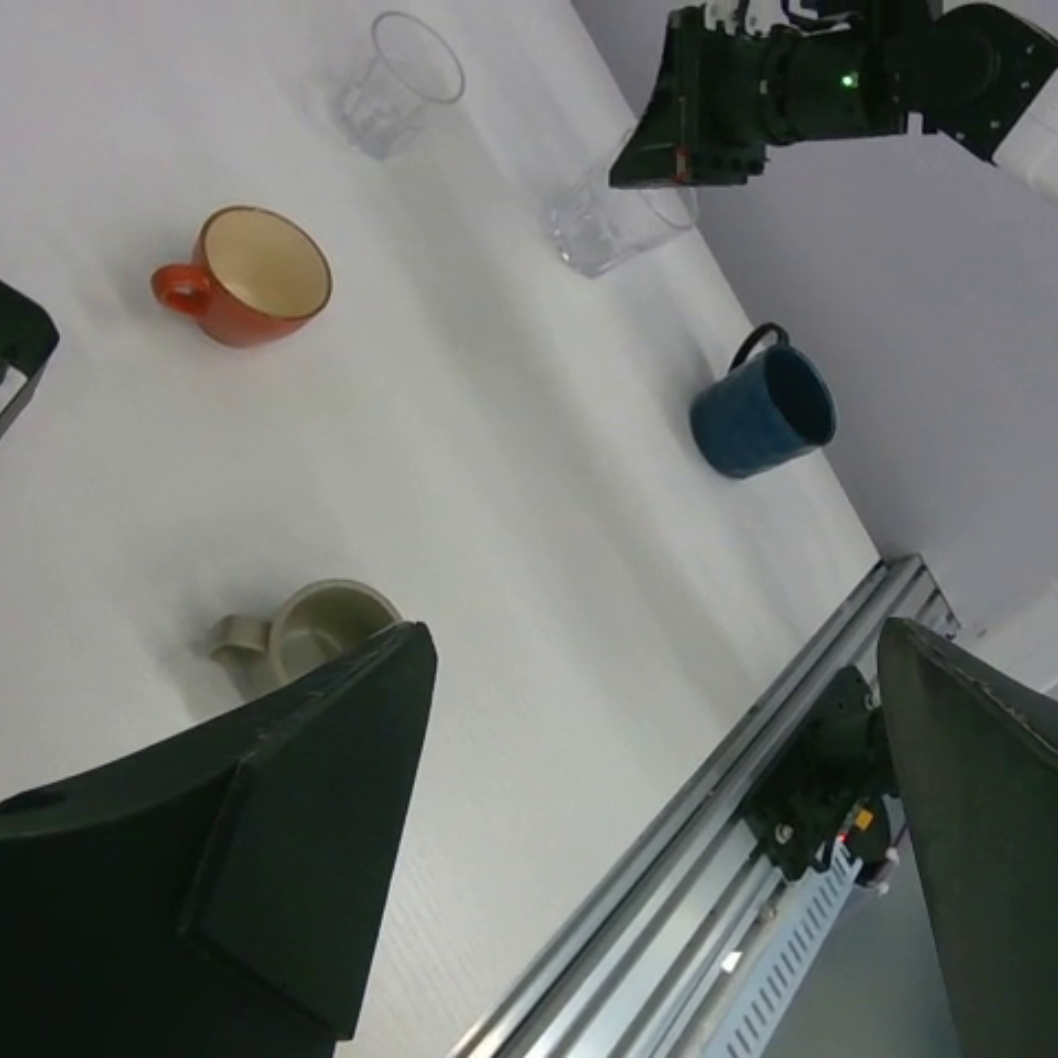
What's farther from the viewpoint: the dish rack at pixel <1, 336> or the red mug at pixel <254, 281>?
the red mug
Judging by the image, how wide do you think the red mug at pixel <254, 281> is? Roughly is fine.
approximately 7 centimetres
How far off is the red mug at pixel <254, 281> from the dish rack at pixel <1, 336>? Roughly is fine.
approximately 11 centimetres
